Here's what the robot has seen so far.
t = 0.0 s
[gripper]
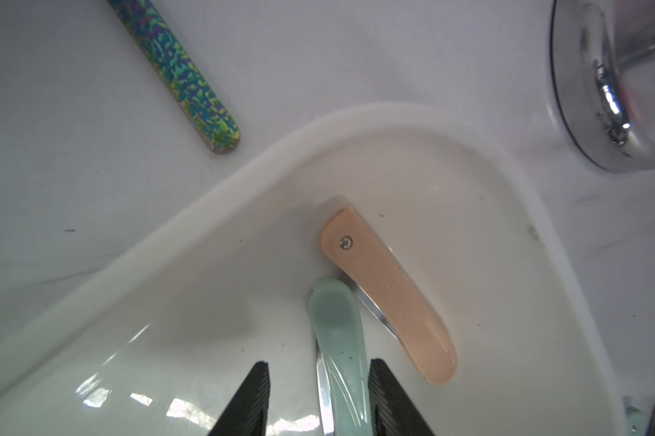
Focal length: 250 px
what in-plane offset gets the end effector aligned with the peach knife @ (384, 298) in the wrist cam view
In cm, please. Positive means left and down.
(-3.6, -0.6)
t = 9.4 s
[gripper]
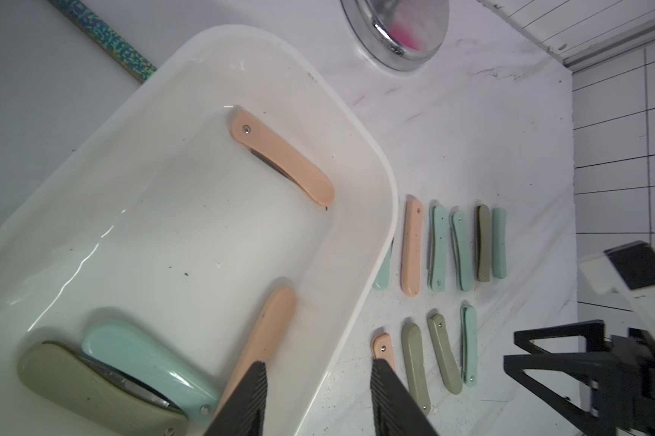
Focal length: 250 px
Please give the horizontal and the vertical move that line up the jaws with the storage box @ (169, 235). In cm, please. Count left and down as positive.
(9.3, -0.6)
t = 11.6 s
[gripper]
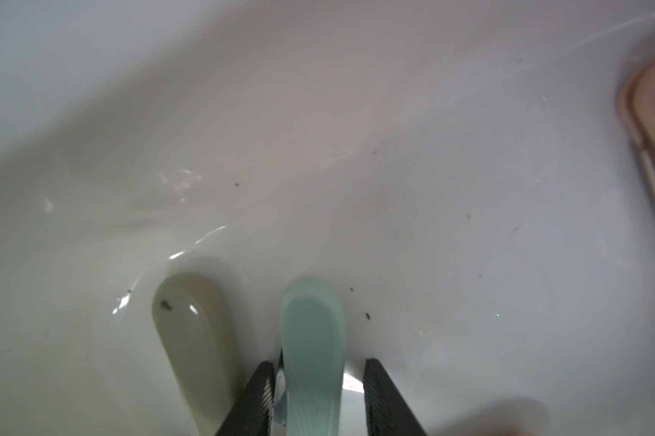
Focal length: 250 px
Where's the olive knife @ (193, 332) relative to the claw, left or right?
left
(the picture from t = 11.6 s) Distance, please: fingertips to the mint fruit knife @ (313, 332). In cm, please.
2.4
